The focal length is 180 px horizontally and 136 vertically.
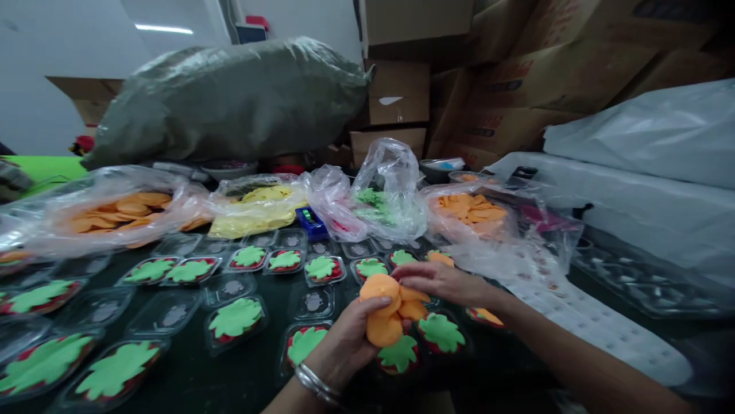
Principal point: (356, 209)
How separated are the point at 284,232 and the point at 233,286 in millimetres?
201

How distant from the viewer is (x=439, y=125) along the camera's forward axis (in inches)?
48.69

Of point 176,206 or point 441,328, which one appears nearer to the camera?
point 441,328

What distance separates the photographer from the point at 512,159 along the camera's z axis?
2.751 feet

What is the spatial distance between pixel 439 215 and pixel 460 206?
0.450 feet

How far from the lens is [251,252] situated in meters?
0.453

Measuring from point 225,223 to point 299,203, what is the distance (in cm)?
22.5

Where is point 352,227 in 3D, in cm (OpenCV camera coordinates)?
(-1.1, 6.4, 50.1)

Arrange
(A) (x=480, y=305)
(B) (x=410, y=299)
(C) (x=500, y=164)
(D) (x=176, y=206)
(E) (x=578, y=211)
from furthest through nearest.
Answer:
(C) (x=500, y=164) > (E) (x=578, y=211) > (D) (x=176, y=206) > (B) (x=410, y=299) > (A) (x=480, y=305)

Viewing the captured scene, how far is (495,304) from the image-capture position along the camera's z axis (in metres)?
0.210

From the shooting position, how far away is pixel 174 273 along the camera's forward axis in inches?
15.43

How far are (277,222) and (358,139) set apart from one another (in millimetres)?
931

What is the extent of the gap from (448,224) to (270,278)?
49.8 centimetres

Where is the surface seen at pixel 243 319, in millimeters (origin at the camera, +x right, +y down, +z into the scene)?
(-190, 244, 305)

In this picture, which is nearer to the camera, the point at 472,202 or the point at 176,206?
the point at 176,206

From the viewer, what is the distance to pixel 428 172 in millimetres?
1034

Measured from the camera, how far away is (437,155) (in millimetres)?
1293

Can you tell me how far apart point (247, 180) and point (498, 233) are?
0.881 meters

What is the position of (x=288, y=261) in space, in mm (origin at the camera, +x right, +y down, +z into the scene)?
(-160, 160, 429)

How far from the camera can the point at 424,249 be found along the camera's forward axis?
52.7 cm

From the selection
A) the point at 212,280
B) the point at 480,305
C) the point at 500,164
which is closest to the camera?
the point at 480,305

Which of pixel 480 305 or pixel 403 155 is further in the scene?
pixel 403 155

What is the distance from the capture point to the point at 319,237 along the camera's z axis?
20.96 inches
